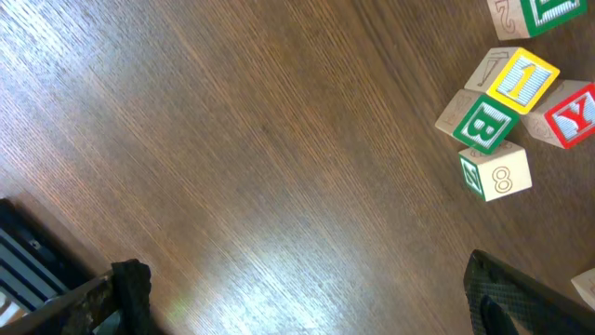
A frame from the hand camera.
In the gripper's forward direction, the gap from the tips to the pale wooden block near <496, 172> measures 10.5 centimeters.
The forward distance from the fingertips along the gripper's axis to the green block near <490, 119> is 11.0 centimeters.
Aligning the TCP with the green block near <490, 119> requires a shift to the right.
In the gripper's camera frame, the direction toward the green block near <490, 119> is up.
